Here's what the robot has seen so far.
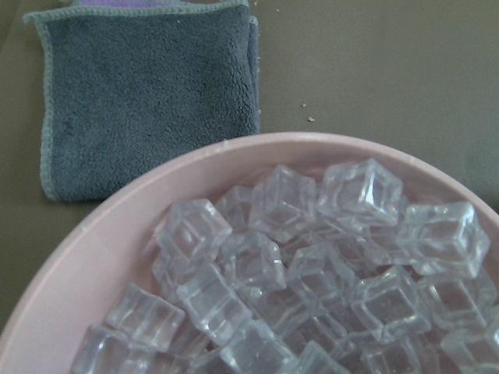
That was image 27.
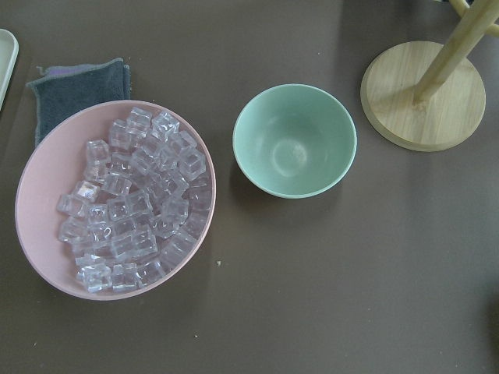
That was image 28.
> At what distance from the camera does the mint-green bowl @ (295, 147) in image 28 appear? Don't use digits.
Forty-four centimetres.
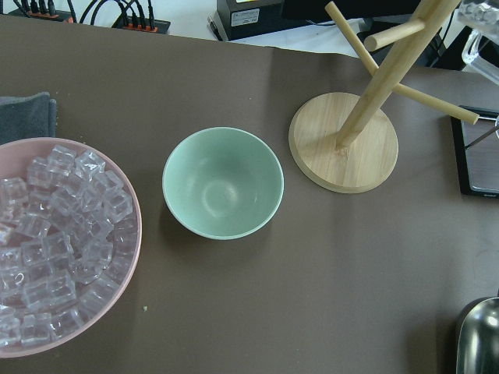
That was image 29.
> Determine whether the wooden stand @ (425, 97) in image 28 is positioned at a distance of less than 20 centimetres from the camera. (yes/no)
No.
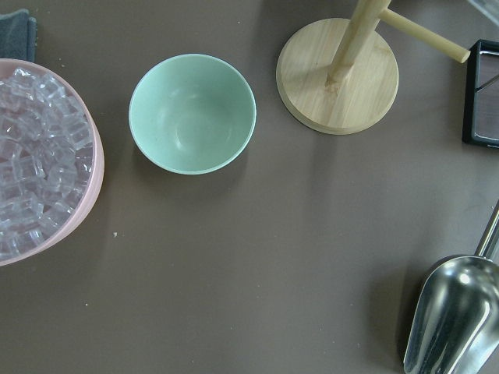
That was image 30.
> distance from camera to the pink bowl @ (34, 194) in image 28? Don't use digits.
Thirty-seven centimetres.
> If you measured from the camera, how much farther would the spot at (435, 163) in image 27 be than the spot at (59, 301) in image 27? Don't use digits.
Eleven centimetres.
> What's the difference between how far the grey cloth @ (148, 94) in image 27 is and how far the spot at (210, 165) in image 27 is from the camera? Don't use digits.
Eight centimetres.
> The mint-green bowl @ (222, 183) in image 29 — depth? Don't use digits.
Forty-five centimetres.
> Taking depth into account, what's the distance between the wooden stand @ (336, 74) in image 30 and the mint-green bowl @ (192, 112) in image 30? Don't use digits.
Seventeen centimetres.
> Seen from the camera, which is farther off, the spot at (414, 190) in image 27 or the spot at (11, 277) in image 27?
The spot at (11, 277) in image 27.
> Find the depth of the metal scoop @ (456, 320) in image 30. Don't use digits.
Thirty-eight centimetres.
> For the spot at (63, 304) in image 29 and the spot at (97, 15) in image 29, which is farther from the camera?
The spot at (97, 15) in image 29.
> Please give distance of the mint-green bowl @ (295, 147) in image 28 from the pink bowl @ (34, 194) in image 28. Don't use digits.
Twenty-nine centimetres.
